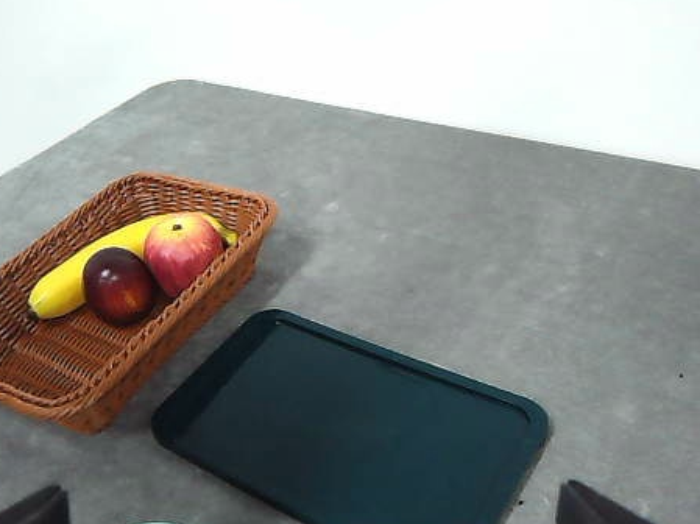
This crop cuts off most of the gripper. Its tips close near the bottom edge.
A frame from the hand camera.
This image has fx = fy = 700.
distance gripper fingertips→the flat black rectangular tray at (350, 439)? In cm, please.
Estimated at 38.9 centimeters.

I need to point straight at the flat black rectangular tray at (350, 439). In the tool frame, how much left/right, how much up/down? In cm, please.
The gripper should go 2.6 centimeters to the right and 18.2 centimeters down.

